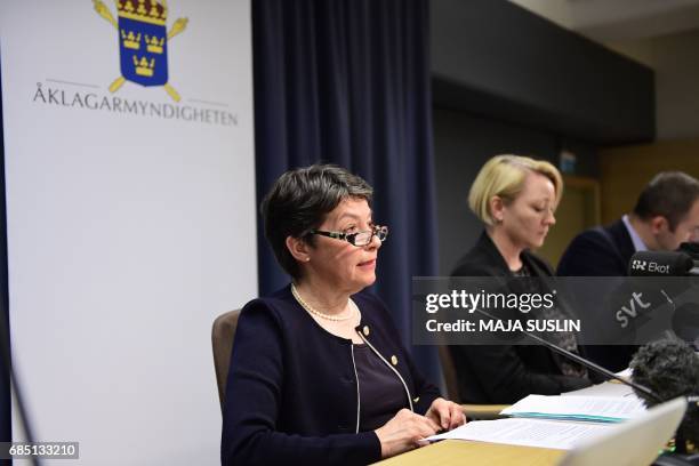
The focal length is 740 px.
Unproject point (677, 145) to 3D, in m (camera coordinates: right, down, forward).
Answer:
(2.97, -0.79, 6.68)

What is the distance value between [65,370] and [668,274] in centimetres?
166

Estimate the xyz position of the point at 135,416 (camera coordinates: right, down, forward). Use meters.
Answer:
(-0.68, 0.58, 2.33)

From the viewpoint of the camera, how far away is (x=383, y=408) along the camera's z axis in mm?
1723

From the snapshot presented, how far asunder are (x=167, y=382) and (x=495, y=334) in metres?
1.09

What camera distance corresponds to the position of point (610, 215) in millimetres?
7043

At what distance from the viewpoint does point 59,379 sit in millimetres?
2156

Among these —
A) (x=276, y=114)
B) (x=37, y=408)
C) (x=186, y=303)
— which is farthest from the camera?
(x=276, y=114)

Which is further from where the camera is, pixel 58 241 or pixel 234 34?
pixel 234 34

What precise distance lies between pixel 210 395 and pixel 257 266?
0.56m

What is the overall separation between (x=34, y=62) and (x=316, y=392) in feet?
4.33

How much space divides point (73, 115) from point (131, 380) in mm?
842

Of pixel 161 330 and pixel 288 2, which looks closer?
pixel 161 330

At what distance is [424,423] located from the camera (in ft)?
5.00

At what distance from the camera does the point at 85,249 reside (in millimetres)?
2242

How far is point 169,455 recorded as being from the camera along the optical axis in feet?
7.90

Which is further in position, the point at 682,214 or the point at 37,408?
the point at 682,214

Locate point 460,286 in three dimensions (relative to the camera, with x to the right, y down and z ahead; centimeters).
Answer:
(37, 18, 246)

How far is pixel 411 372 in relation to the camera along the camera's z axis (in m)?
1.93

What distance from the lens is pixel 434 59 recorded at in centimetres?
413

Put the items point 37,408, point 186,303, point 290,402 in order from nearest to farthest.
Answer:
point 290,402 < point 37,408 < point 186,303

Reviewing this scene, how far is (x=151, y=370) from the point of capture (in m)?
2.40

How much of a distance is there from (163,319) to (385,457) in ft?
3.96
